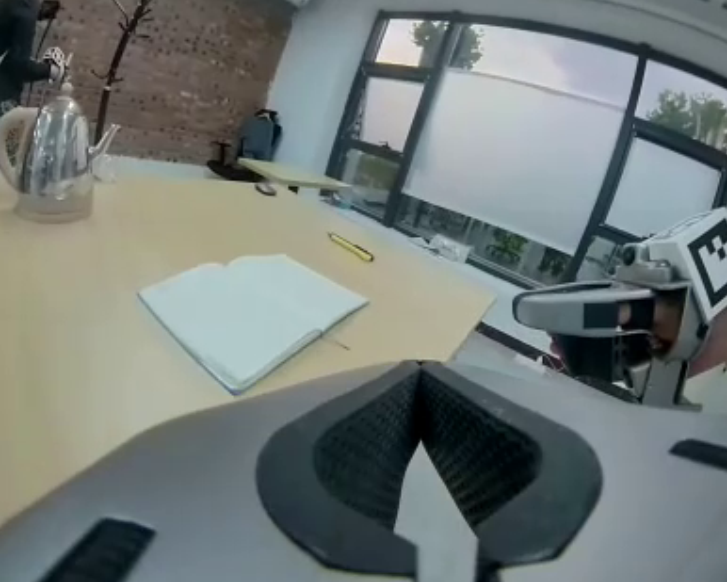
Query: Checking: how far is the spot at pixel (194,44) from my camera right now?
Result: 2.11 m.
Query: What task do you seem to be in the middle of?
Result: handling items on a table
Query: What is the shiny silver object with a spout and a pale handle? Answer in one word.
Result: Kettle
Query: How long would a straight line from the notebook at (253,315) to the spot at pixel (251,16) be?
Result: 3.81 m.
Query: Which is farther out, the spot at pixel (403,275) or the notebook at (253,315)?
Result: The spot at pixel (403,275).
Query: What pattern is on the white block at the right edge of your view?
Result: black and white squares
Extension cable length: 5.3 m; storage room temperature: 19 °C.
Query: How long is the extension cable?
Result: 5.3 m
